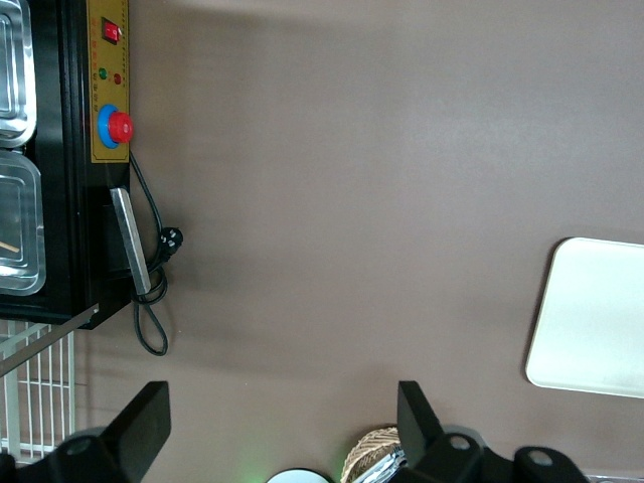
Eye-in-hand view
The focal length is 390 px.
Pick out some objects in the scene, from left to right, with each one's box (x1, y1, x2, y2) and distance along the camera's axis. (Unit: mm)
white wire rack: [0, 320, 75, 464]; 678 mm
clear plastic container: [0, 150, 46, 296]; 466 mm
black machine: [0, 381, 588, 483]; 104 mm
black machine: [0, 0, 133, 328]; 455 mm
wicker basket: [341, 427, 400, 483]; 644 mm
white rectangular tray: [526, 238, 644, 397]; 630 mm

